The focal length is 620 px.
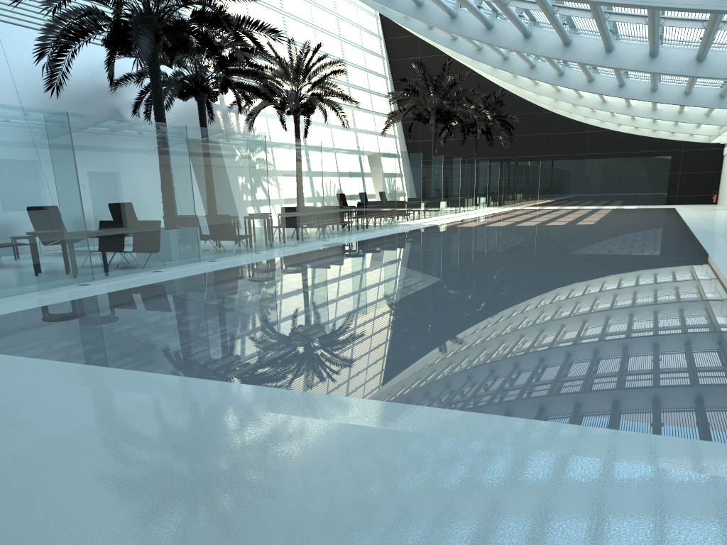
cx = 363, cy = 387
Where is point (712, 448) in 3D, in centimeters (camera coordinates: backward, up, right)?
(-348, -34, 196)

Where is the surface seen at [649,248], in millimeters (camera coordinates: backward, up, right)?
(-13789, 3096, 6366)

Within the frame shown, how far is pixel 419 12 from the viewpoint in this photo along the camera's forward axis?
50.7ft

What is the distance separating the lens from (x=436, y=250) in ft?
47.4

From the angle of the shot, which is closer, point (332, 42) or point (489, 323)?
point (489, 323)

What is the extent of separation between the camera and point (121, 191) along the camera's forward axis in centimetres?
1084

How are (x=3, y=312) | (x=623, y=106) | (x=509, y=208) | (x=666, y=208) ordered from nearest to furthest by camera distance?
(x=3, y=312) < (x=623, y=106) < (x=666, y=208) < (x=509, y=208)

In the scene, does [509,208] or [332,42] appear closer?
[332,42]

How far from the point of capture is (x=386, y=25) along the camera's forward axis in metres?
39.5

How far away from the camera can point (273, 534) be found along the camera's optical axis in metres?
2.65

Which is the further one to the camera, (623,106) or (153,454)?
(623,106)

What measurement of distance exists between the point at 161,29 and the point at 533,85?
1814 centimetres

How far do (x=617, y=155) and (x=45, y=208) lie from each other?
35077 millimetres

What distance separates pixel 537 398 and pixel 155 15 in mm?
12052

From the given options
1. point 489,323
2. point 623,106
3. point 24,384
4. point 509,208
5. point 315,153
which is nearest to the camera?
point 24,384

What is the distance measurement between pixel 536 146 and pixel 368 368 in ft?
123

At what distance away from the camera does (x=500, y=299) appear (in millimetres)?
8152

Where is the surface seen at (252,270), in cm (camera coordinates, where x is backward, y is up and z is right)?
(-1182, 225, -212)

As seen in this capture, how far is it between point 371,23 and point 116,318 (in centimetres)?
3763

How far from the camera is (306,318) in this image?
7257mm

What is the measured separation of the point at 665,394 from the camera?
4.40 meters

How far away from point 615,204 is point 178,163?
30735 millimetres

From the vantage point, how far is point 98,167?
10.3 metres
